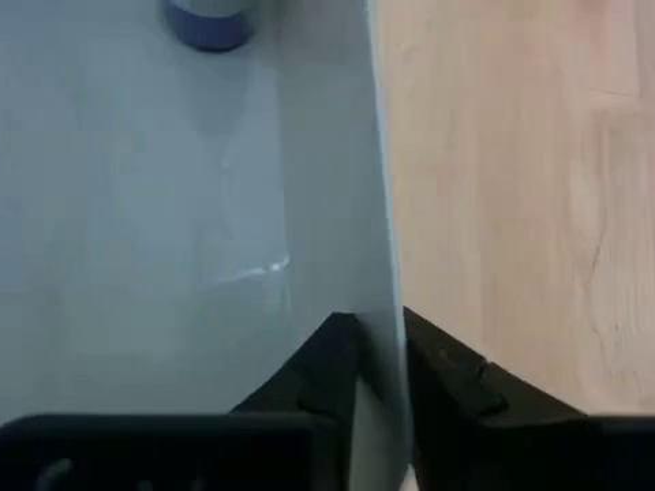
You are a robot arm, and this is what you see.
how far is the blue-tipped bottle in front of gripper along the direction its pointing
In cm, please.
about 6.7 cm

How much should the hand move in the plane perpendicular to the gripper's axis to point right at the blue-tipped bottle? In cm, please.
5.0 cm left, 7.4 cm up

